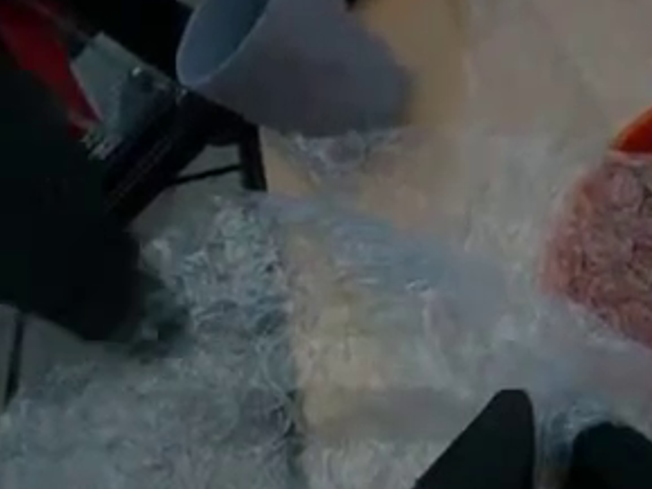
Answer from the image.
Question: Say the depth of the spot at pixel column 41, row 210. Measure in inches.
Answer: 5.5 in

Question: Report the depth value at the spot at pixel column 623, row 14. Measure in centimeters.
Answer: 33.5 cm

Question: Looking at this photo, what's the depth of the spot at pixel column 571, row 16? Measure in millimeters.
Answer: 362 mm

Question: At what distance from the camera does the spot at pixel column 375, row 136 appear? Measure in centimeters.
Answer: 44.0 cm

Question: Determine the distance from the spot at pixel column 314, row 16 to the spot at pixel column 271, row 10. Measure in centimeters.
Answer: 2.5 cm

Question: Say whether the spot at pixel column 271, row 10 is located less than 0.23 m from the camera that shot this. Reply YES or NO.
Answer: NO

